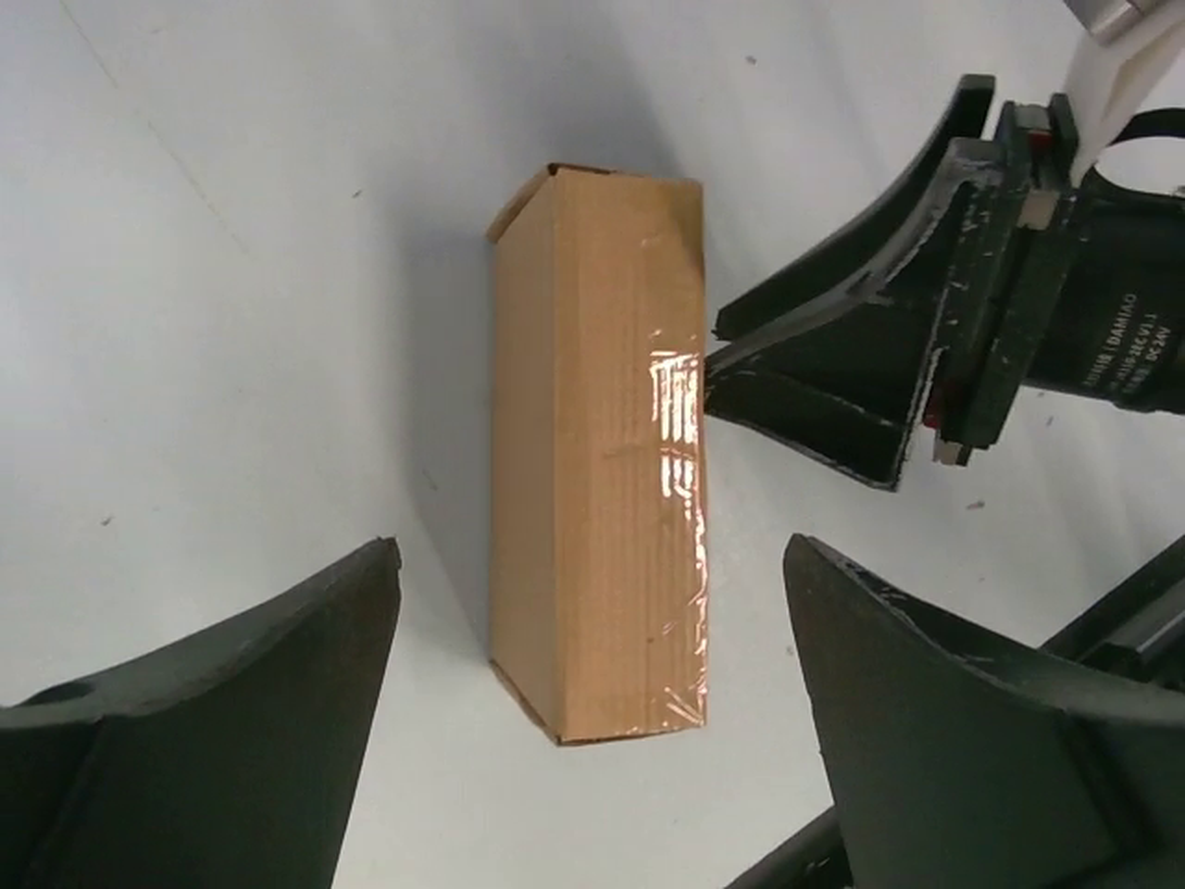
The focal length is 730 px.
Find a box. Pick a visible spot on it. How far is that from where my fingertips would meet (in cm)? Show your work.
Where the fingertips would meet: pixel (589, 536), depth ≈ 14.9 cm
Box: pixel (602, 463), depth ≈ 22.5 cm
Forward = object depth - fingertip depth = 22.5 - 14.9 = 7.6 cm
Right of the fingertips ≈ 0.3 cm
Down from the fingertips ≈ -1.4 cm
Straight-line distance = √(forward² + right² + down²) = √(7.6² + 0.3² + (-1.4)²) = 7.7 cm
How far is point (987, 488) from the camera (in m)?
0.40
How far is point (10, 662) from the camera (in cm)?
25.1
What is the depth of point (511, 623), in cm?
26.7
